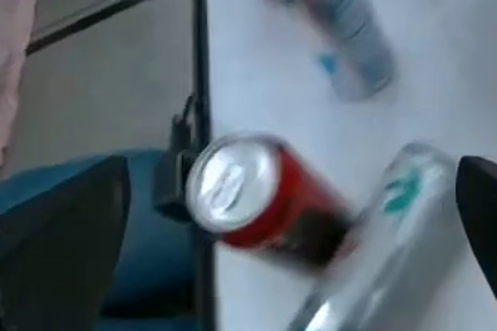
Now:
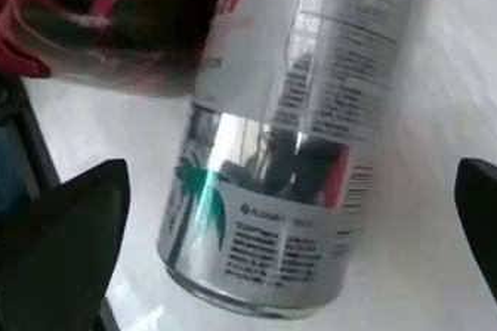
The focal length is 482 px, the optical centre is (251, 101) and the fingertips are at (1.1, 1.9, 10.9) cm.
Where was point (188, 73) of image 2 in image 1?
[319, 275]
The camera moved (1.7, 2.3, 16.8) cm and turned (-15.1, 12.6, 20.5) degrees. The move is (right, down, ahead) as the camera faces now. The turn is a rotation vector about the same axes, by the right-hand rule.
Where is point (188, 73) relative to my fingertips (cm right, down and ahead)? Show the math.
In image 1: (319, 275)
Lens distortion: small
Corrected for the turn = (319, 275) rotated by (15.1, -12.6, -20.5) degrees = (244, 128)
Parallax in x = 244 - 188 = 56 px
Pixels from centre = 244 - 251 = -7 px
Depth = (focal length * move right - pixels from centre * move ahead) / parallax = (482 * 1.7 - (-7) * 16.8) / 56 = (819.4 - (-117.6)) / 56 = 937 / 56 = 16.7 cm
Right of the camera = (x - centre x) * depth / focal length = (188 - 251) * 16.7 / 482 = -2.2 cm
Down from the camera = (y - centre y) * depth / focal length = (73 - 101) * 16.7 / 482 = -1.0 cm
Offset = (right, down, depth) - fingertips = (-2.2, -1.0, 16.7) - (1.1, 1.9, 10.9) = (-3.3, -2.9, 5.8) cm
Between the fingers? no
